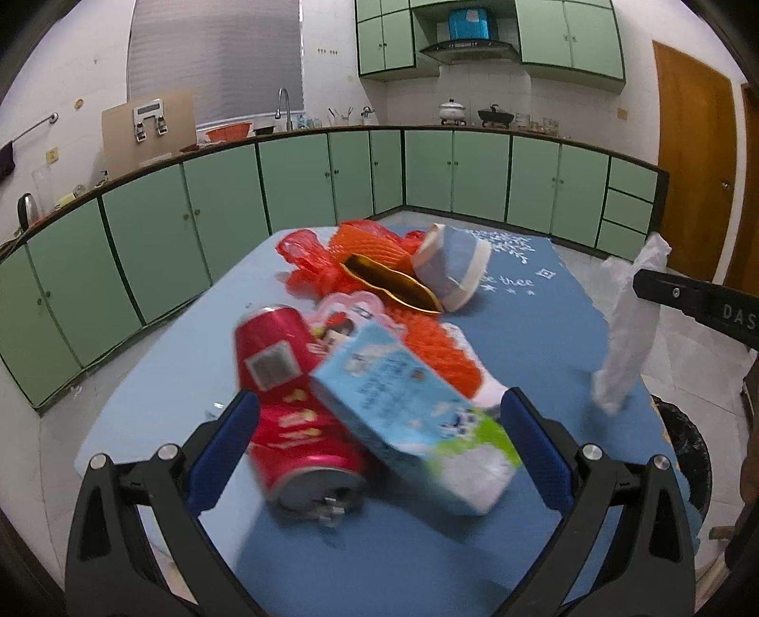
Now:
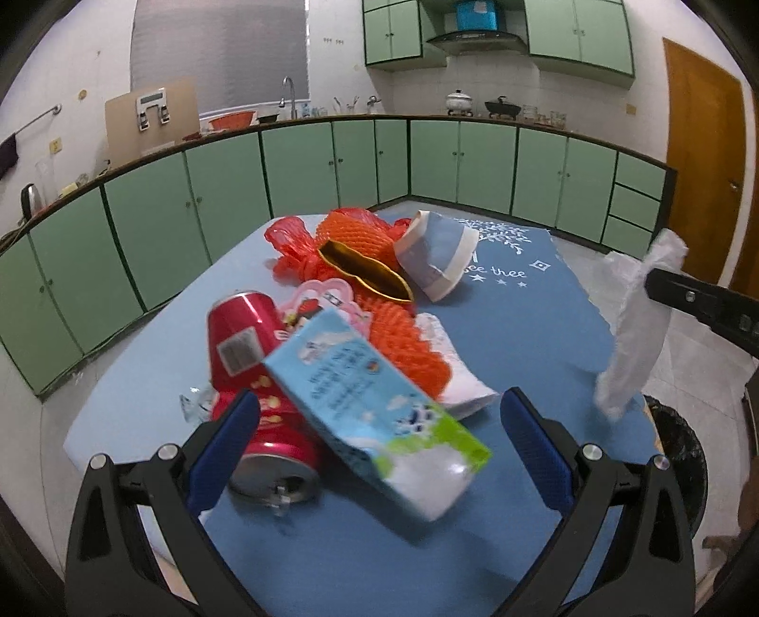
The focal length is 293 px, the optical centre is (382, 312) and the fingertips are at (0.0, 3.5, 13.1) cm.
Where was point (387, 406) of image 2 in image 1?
[432, 412]
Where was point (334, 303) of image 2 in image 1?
[365, 316]
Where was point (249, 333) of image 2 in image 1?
[281, 347]
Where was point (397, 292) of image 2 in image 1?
[424, 303]
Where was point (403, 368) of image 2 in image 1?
[443, 376]
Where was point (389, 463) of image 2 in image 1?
[438, 465]
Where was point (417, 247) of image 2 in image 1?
[435, 260]
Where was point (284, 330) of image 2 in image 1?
[315, 343]
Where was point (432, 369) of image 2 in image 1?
[467, 375]
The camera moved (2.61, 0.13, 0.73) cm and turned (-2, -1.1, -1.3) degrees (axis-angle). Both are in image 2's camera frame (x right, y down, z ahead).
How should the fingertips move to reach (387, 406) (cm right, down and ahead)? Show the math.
Same point in image 1: (432, 412)
Lens distortion: small
Without the rotation = (432, 412) rotated by (2, 1.1, 1.3) degrees = (435, 402)
Shift in x = 435 - 387 = 48 px
Pixels from centre = 435 - 382 = 53 px
Depth = (focal length · move right - pixels from centre · move ahead) / shift = (293 · 2.61 - 53 · 0.73) / 48 = (764.73 - 38.69) / 48 = 726.04 / 48 = 15.1 cm
Right of the camera ≈ 0.2 cm
Down from the camera ≈ 5.0 cm
Offset = (right, down, depth) - fingertips = (0.2, 5.0, 15.1) - (0.0, 3.5, 13.1) = (0.2, 1.5, 2.0) cm
Would the fingertips close on that exact spot? no
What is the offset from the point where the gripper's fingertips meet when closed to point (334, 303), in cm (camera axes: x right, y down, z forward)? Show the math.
Same point in image 1: (365, 316)
Lens distortion: small
Without the rotation = (365, 316) rotated by (2, 1.1, 1.3) degrees = (371, 305)
Shift in x = 371 - 334 = 37 px
Pixels from centre = 371 - 382 = -11 px
Depth = (focal length · move right - pixels from centre · move ahead) / shift = (293 · 2.61 - (-11) · 0.73) / 37 = (764.73 - (-8.03)) / 37 = 772.76 / 37 = 20.9 cm
Right of the camera = (x - centre x) · depth / focal length = (334 - 382) · 20.9 / 293 = -3.4 cm
Down from the camera = (y - centre y) · depth / focal length = (303 - 312) · 20.9 / 293 = -0.6 cm
Offset = (right, down, depth) - fingertips = (-3.4, -0.6, 20.9) - (0.0, 3.5, 13.1) = (-3.4, -4.1, 7.8) cm
Would the fingertips close on that exact spot? no
